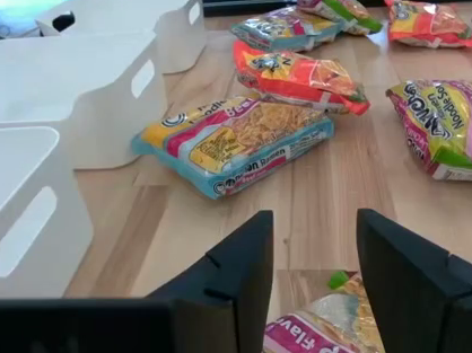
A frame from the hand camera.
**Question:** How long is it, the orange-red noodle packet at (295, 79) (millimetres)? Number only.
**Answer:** 133

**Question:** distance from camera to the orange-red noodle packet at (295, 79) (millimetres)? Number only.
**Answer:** 331

